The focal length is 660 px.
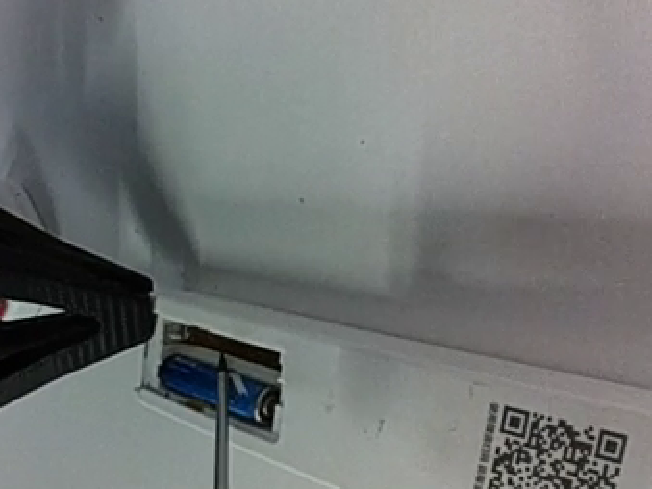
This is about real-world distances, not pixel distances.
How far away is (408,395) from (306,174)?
0.07m

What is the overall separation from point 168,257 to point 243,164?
4.6 cm

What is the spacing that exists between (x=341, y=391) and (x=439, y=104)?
0.07 metres

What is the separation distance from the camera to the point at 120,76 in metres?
0.21

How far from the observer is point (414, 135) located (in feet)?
0.50

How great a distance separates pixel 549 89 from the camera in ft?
0.43

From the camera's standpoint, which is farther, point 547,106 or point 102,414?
point 102,414

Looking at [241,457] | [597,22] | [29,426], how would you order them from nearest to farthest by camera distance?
[597,22] → [241,457] → [29,426]

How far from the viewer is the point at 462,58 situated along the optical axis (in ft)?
0.46

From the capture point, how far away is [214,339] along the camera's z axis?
179 mm

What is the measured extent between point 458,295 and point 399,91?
0.05 meters

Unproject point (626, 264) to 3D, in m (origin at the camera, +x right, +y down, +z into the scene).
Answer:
(0.061, 0.004, 0.126)

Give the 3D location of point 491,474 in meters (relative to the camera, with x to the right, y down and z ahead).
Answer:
(0.034, 0.046, 0.126)

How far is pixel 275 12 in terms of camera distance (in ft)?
0.56

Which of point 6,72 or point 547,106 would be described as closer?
point 547,106

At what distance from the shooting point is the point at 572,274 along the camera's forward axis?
0.436 ft

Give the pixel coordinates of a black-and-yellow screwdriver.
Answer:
(220, 443)

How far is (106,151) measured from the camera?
224 mm
